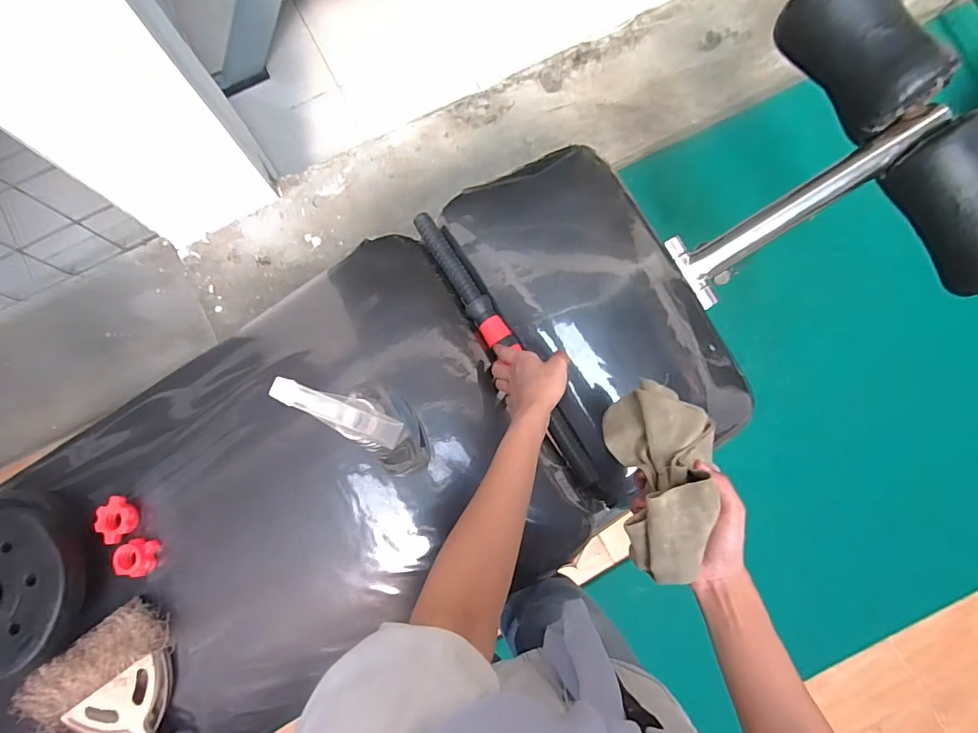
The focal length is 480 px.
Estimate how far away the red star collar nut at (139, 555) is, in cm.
54.2
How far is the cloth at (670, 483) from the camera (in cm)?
42.0
